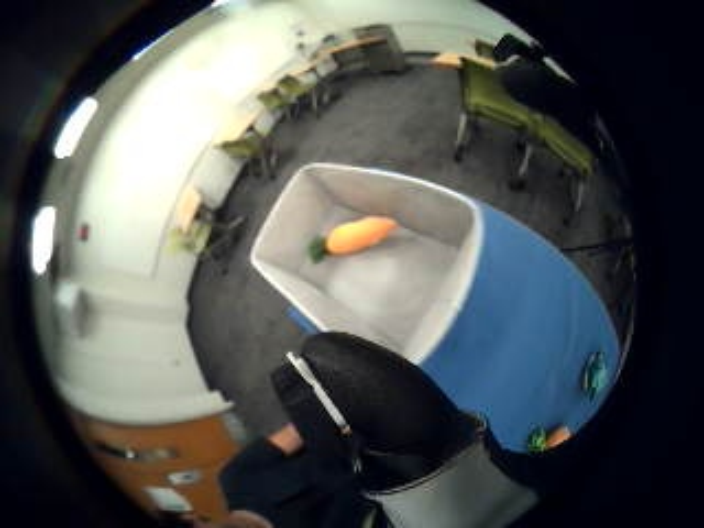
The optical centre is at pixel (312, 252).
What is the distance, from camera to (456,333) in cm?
24.8

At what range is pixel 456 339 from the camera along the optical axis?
0.245 meters
